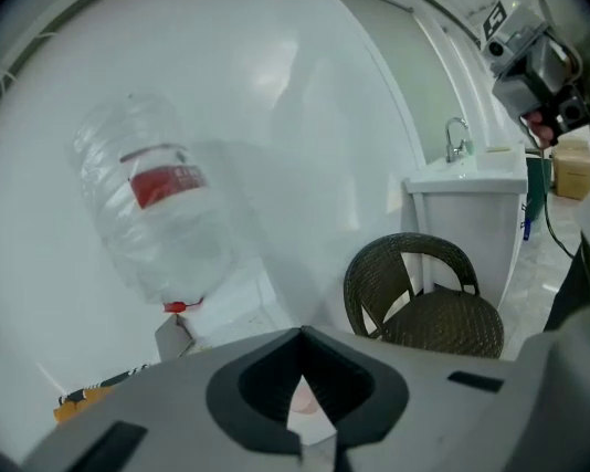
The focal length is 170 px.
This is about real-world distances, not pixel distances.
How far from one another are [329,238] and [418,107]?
108.4 cm

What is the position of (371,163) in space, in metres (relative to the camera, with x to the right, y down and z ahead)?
(0.326, -0.317, 0.647)

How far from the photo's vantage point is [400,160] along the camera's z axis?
0.69m

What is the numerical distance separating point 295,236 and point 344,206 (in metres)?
0.23

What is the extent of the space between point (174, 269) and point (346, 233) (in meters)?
0.59

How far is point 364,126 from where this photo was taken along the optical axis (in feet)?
2.01

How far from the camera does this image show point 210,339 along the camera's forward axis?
24.4 cm

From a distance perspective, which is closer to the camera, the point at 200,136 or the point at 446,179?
the point at 200,136

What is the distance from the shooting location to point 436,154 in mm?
865

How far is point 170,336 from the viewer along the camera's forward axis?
25.0cm

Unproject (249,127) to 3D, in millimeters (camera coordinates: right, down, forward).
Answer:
(-155, -366, 502)

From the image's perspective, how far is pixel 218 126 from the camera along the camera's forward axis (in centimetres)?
47.4

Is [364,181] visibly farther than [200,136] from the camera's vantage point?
Yes

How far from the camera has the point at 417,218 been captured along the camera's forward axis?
2.508 ft

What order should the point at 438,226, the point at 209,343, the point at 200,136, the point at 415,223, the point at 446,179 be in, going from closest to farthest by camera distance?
the point at 209,343 < the point at 200,136 < the point at 446,179 < the point at 438,226 < the point at 415,223

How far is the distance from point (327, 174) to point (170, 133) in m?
0.50

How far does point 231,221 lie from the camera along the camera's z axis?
0.53 m

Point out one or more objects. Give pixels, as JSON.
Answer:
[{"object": "clear bottle", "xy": [157, 210]}]
